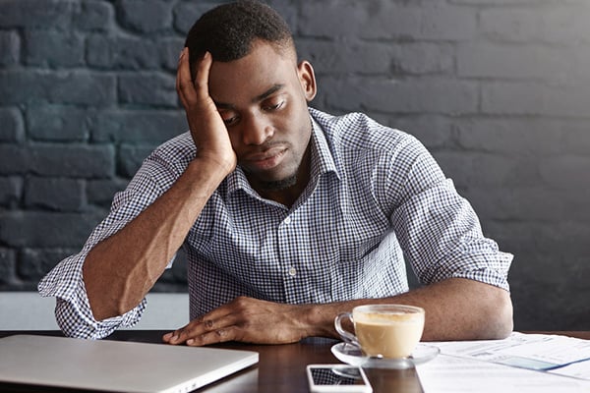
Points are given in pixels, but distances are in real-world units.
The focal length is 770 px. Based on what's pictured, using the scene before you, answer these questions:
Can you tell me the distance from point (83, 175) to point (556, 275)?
131 cm

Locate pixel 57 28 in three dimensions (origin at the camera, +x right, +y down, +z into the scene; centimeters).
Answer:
(-63, -44, 204)

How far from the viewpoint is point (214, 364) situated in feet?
3.22

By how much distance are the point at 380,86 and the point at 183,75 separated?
2.15ft

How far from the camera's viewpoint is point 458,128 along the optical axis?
6.86ft

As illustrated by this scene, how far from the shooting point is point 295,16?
6.75ft

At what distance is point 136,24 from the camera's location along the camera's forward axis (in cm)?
205

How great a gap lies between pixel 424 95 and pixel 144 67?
755 millimetres

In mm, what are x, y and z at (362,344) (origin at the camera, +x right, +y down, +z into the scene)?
(94, 206, 1072)

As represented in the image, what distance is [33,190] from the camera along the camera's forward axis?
2.04m

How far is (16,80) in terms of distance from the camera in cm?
203

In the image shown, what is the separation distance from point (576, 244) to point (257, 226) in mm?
980

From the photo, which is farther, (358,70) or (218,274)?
(358,70)

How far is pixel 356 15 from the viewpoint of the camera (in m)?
2.07

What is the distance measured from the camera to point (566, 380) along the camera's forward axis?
0.99 m

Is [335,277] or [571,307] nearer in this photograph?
[335,277]

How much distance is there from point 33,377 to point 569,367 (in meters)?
0.70

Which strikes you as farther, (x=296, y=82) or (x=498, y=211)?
(x=498, y=211)

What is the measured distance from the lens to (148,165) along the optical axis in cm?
167

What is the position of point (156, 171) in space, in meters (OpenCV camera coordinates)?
(-0.29, -0.05, 1.64)

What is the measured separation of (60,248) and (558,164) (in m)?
1.36
